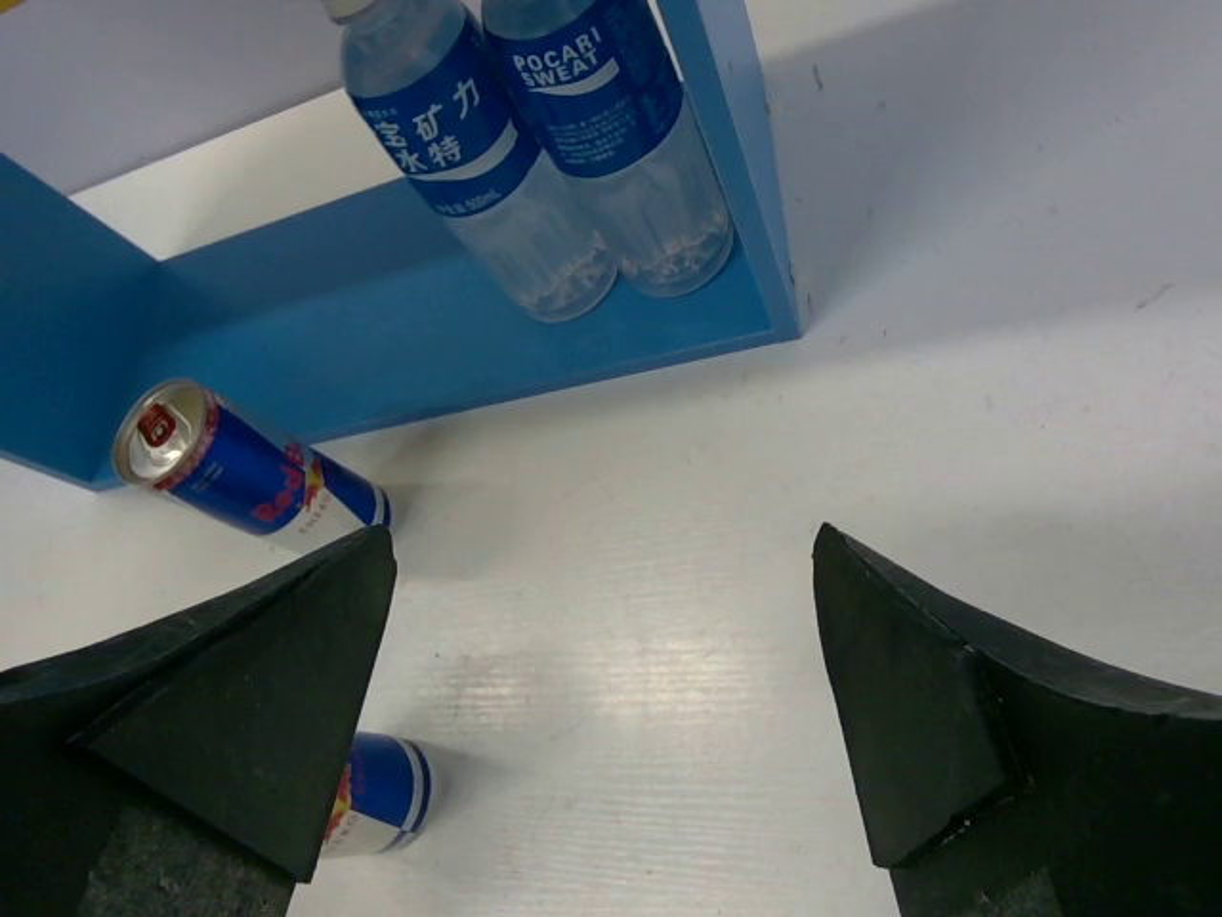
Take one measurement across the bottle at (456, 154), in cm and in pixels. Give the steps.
Actual size ≈ 5.3 cm
Edge pixels: (412, 181), (517, 119)
Size in the image = √((517 - 412)² + (181 - 119)²) = 122 px
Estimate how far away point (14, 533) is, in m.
0.554
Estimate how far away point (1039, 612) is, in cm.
29.3
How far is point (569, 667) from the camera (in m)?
0.355
